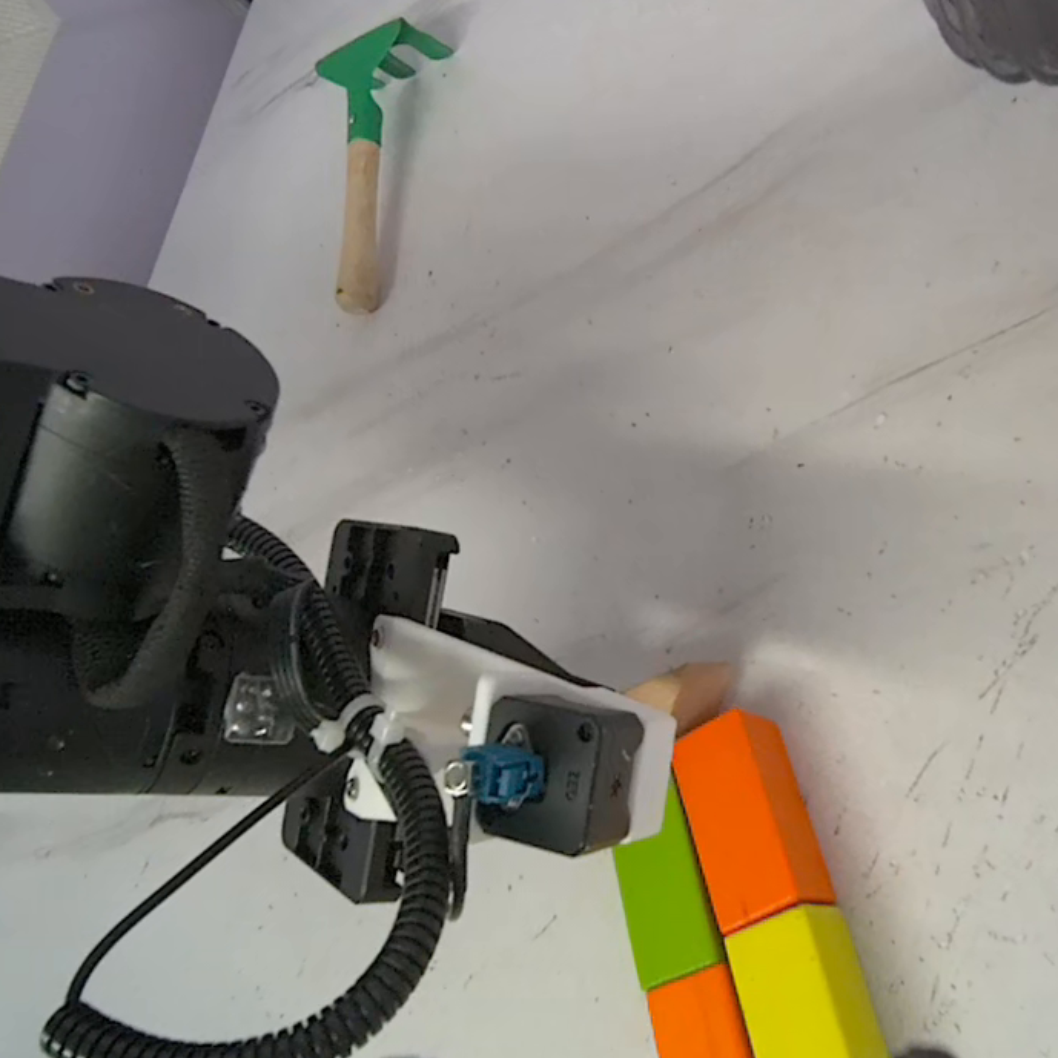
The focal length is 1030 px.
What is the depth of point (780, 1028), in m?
0.301
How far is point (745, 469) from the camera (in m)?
0.401
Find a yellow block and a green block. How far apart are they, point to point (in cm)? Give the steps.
Yellow block: at (796, 969), depth: about 30.4 cm
Green block: at (673, 931), depth: about 32.8 cm
Offset across the image: about 3.6 cm
Depth offset = 32.8 - 30.4 = 2.4 cm
Total distance = sqrt(offset across the image^2 + depth offset^2) = sqrt(3.6^2 + 2.4^2) = 4.3 cm
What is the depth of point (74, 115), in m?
0.714
